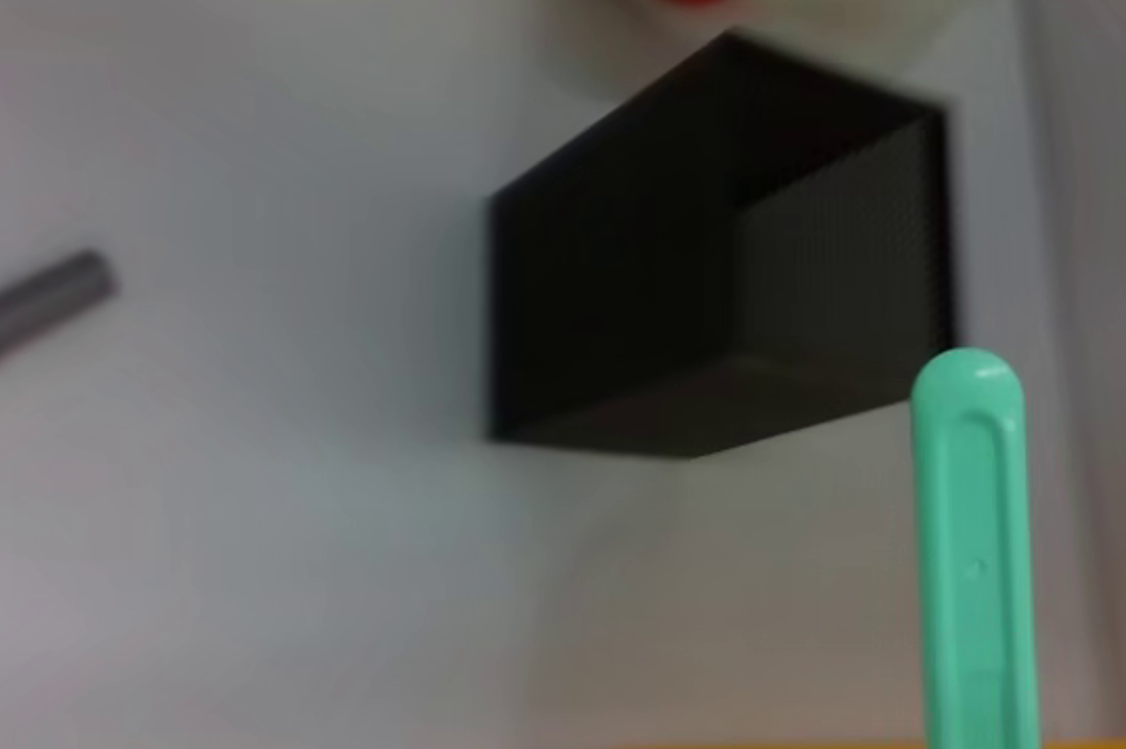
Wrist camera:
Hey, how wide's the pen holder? About 128 mm, judging by the image.
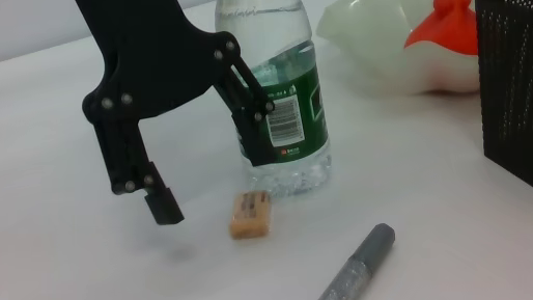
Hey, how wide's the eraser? About 22 mm, judging by the image.
